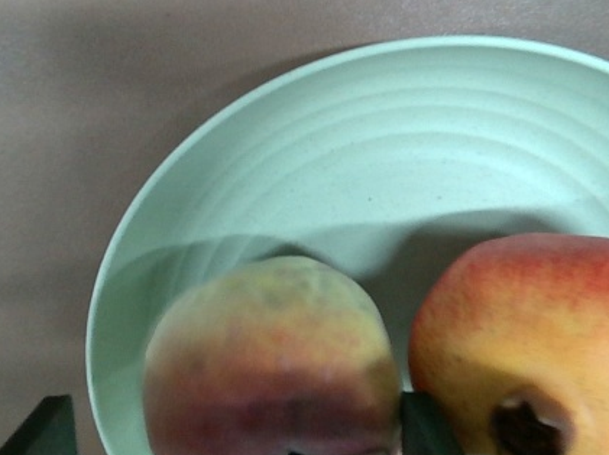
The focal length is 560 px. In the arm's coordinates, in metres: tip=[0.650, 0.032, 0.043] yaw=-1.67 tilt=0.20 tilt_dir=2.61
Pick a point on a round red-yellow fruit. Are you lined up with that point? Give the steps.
Round red-yellow fruit: pixel (575, 358)
Going straight down, the gripper lands at: (238, 405)
Gap right in the image ≈ 0.081 m
Gap up in the image ≈ 0.034 m
Image right, in the arm's axes = (cos(yaw), sin(yaw)) = (cos(-1.67), sin(-1.67)) = (-0.099, -0.995)
Image up, in the arm's axes = (-sin(yaw), cos(yaw)) = (0.995, -0.099)
Move = gap right × image right + gap up × image up = 0.081 × (-0.099, -0.995) + 0.034 × (0.995, -0.099) = (0.026, -0.084) m
Goal = tip + move = (0.650, 0.032) + (0.026, -0.084) = (0.676, -0.052) m
Distance to move = √(0.026² + (-0.084)²) = 0.088 m
Lined up (within 0.02 m)? 0.088 ≥ 0.02, so no
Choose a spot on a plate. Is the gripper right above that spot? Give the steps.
Plate: pixel (388, 156)
Going straight down, the gripper lands at: (238, 405)
Gap right in the image ≈ 0.046 m
Gap up in the image ≈ 0.066 m
Image right, in the arm's axes = (cos(yaw), sin(yaw)) = (cos(-1.67), sin(-1.67)) = (-0.099, -0.995)
Image up, in the arm's axes = (-sin(yaw), cos(yaw)) = (0.995, -0.099)
Move = gap right × image right + gap up × image up = 0.046 × (-0.099, -0.995) + 0.066 × (0.995, -0.099) = (0.061, -0.052) m
Goal = tip + move = (0.650, 0.032) + (0.061, -0.052) = (0.711, -0.020) m
Distance to move = √(0.061² + (-0.052)²) = 0.080 m
Lined up (within 0.02 m)? 0.080 ≥ 0.02, so no
